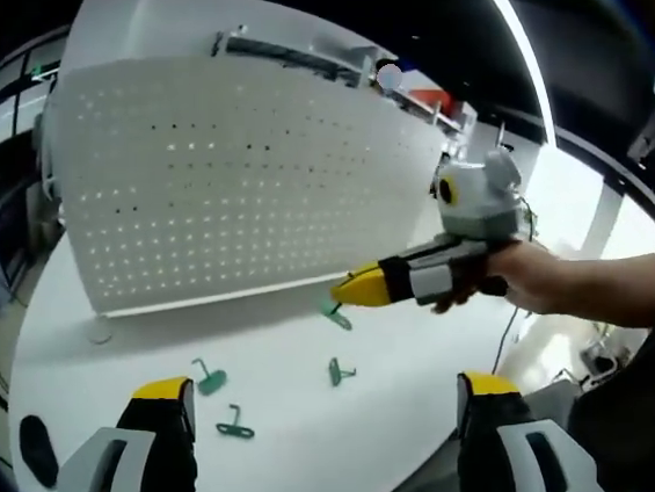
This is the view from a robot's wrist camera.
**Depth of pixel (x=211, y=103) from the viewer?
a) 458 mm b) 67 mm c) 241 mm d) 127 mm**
c) 241 mm

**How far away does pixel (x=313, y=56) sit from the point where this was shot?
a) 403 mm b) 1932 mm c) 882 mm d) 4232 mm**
b) 1932 mm

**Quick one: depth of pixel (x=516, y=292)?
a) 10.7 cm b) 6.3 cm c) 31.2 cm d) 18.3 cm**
d) 18.3 cm

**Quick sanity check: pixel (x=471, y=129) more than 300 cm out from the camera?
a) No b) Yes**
b) Yes

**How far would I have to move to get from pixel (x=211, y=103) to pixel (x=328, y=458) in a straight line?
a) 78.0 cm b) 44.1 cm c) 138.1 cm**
b) 44.1 cm

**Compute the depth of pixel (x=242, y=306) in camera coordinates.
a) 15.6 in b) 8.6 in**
a) 15.6 in

